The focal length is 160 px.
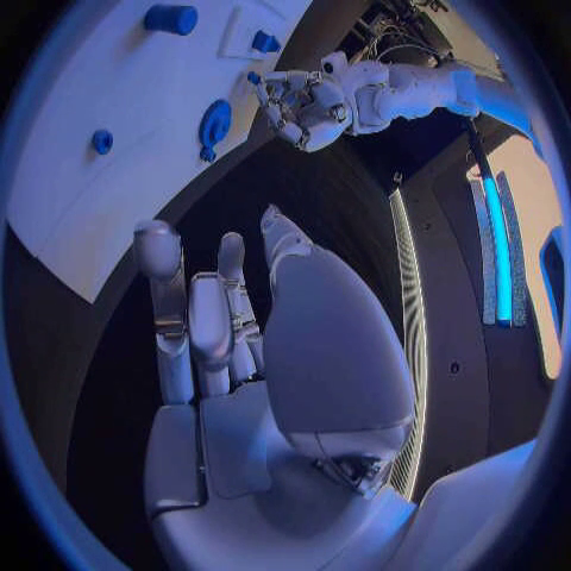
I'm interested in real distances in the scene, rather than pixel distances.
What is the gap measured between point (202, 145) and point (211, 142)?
1.8 cm

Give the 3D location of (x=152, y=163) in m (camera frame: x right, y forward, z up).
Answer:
(-0.146, 0.125, 0.109)

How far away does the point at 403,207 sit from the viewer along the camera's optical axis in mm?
2078

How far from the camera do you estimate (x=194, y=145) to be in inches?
6.94

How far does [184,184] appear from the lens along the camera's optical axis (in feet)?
0.697

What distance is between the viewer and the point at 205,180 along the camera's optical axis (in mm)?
289

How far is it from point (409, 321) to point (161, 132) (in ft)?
7.332

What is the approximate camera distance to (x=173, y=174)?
17.0cm

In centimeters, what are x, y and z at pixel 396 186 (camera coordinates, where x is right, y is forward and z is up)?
(206.2, 226.0, 142.3)

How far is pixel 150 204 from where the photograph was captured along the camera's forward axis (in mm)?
157

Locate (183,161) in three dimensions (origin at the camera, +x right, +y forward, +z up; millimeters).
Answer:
(-140, 176, 140)

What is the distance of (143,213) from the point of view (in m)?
0.152

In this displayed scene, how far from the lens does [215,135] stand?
0.596 feet

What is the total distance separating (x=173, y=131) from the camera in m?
0.124
